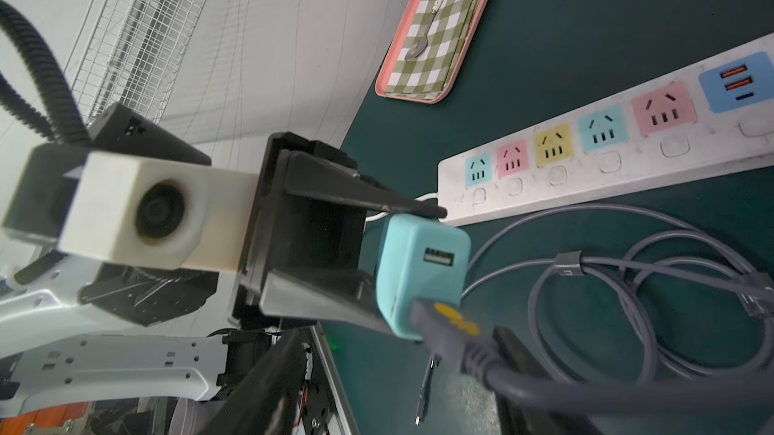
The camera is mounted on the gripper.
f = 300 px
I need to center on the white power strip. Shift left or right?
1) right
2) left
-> 1)
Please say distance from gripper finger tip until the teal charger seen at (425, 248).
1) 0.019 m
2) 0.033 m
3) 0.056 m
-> 2)
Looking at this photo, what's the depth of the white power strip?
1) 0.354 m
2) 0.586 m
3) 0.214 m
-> 3)
